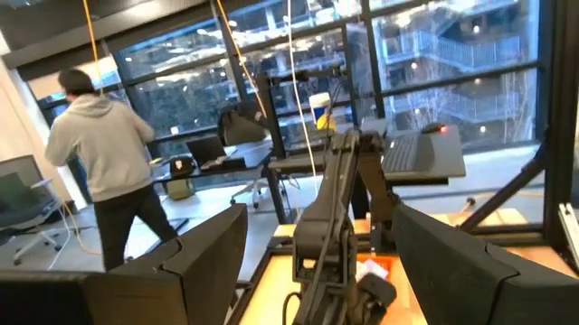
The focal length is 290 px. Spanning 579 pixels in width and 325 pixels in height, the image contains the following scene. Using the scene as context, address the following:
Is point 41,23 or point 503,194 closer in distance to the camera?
point 503,194

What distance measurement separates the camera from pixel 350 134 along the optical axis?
50.9cm

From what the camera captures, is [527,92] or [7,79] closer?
[527,92]

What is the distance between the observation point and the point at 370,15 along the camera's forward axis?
10.523 ft

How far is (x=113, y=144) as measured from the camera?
1.87 metres

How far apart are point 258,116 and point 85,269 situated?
238.9 cm

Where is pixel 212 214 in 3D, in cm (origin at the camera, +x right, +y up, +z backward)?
(-96.8, -59.3, -353.4)

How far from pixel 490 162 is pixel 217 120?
3.21m

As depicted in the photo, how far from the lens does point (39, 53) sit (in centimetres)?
384.6

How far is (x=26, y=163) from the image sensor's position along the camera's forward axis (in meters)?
3.58

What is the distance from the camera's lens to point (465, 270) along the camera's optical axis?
0.07 metres

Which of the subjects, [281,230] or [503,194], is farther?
[281,230]

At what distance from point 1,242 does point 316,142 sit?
189.58 inches

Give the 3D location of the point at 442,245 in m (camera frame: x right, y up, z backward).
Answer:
(0.039, -0.021, -0.075)

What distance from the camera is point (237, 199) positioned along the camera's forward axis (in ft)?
12.18

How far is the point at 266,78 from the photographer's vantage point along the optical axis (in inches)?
49.29

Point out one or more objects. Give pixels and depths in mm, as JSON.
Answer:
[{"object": "grey hoodie", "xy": [109, 162], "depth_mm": 1864}]

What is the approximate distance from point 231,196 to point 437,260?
13.010ft
